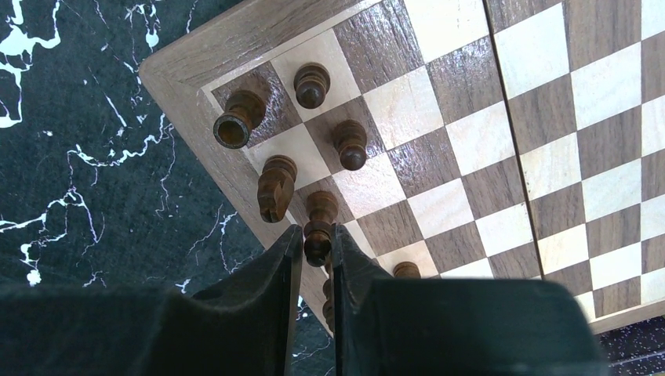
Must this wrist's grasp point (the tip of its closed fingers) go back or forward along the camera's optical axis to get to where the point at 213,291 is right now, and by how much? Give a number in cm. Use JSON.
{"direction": "back", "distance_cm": 7.4}

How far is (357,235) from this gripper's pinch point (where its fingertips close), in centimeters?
4.9

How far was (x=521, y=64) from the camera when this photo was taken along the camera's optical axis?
14.7 centimetres

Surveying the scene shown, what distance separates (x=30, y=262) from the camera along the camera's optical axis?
227mm

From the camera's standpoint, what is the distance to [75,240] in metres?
0.22

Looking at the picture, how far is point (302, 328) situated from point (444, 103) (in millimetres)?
203

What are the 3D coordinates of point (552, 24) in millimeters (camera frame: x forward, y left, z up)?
(140, -91, 69)

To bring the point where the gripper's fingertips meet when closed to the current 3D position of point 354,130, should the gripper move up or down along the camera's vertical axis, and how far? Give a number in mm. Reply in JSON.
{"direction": "up", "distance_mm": 45}

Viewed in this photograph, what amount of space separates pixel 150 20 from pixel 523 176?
0.20 m

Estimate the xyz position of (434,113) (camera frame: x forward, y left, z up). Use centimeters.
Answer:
(15.7, -4.7, 3.6)

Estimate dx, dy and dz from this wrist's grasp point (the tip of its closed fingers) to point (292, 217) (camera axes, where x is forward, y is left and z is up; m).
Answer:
(0.036, 0.014, 0.004)

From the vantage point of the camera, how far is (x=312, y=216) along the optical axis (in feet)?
0.56

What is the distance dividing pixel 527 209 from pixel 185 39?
0.621ft

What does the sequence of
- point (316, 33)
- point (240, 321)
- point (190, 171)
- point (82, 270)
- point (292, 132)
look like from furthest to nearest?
point (82, 270), point (190, 171), point (292, 132), point (316, 33), point (240, 321)

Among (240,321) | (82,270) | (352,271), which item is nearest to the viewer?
(240,321)

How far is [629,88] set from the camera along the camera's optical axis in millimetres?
155

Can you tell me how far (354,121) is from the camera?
6.15 inches

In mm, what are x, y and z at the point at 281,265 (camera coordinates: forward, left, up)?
(97, 15, -21)

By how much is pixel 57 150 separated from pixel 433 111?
20.2cm

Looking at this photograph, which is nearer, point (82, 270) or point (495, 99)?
point (495, 99)

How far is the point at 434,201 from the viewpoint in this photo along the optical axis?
18.2cm

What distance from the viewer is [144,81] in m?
0.15

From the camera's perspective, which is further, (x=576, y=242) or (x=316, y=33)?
(x=576, y=242)

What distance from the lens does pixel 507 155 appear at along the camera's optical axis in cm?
16.9

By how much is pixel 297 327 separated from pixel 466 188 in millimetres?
173

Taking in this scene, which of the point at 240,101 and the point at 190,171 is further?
the point at 190,171

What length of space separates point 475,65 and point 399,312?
0.14m
